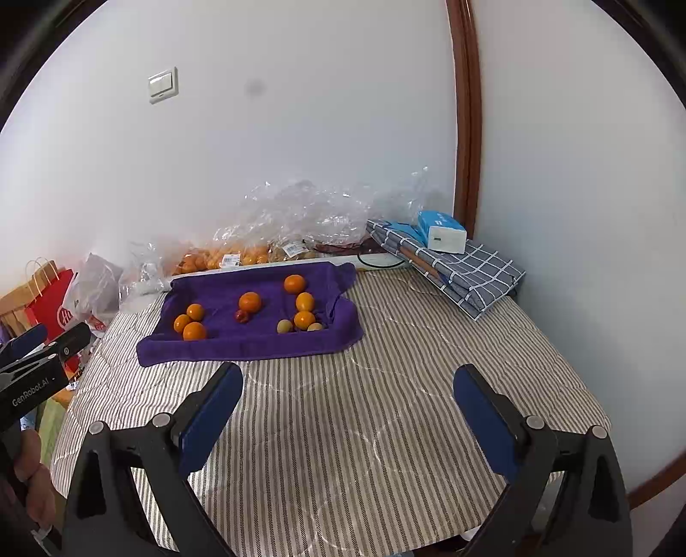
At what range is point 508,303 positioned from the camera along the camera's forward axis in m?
0.46

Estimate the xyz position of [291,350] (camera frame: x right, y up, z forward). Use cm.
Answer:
(-8.2, -8.6, 36.9)

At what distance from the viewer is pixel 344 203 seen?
616 mm

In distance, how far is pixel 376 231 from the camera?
0.57 metres

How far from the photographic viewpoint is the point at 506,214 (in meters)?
0.55

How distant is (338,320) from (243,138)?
502mm

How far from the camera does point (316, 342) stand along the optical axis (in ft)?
1.21

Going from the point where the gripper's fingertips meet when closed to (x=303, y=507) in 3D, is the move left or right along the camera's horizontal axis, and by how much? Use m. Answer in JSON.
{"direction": "left", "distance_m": 0.046}

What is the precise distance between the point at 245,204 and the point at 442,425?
2.074 feet

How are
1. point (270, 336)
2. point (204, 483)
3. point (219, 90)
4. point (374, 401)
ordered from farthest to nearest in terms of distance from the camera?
point (219, 90) > point (270, 336) > point (374, 401) > point (204, 483)

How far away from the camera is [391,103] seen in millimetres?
542

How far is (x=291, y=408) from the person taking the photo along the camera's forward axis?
0.30 meters

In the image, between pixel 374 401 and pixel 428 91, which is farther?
pixel 428 91

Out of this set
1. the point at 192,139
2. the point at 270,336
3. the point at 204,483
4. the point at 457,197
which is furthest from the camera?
the point at 457,197

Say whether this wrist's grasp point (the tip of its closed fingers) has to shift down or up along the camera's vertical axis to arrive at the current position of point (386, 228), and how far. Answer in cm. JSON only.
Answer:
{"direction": "up", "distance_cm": 17.0}

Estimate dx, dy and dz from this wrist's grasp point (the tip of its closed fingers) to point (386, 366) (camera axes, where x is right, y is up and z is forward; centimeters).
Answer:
(5.2, -6.9, 22.8)

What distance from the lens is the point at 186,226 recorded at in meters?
0.61

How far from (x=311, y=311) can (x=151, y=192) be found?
568mm

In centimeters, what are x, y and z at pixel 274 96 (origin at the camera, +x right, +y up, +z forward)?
(-17.6, 46.6, 48.6)

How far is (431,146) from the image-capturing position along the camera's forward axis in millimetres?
619

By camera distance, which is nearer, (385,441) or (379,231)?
(385,441)

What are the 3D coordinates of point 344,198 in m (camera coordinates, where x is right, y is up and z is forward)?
(-0.010, 0.225, 0.614)

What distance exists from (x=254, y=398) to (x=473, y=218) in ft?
2.36

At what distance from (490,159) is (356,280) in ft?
1.58

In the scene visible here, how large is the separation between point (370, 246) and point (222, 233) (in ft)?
1.25

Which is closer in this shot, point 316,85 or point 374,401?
point 374,401

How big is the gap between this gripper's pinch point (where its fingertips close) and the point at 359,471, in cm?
18.8
